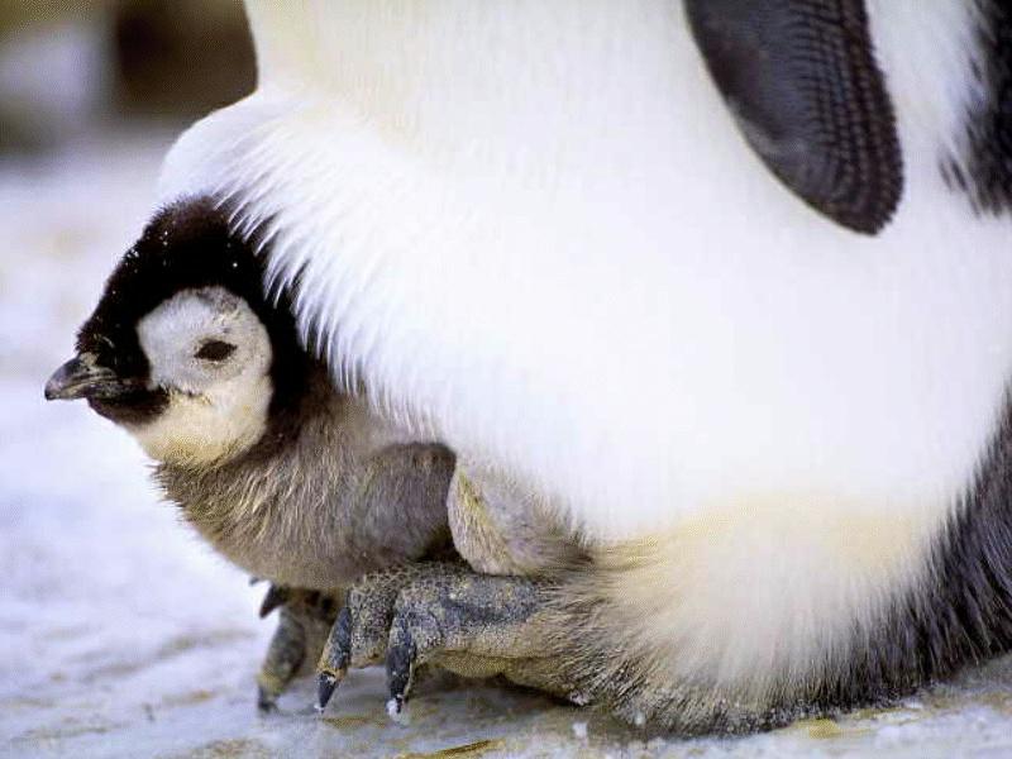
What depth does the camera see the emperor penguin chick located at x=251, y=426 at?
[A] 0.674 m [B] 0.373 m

[A] 0.674 m

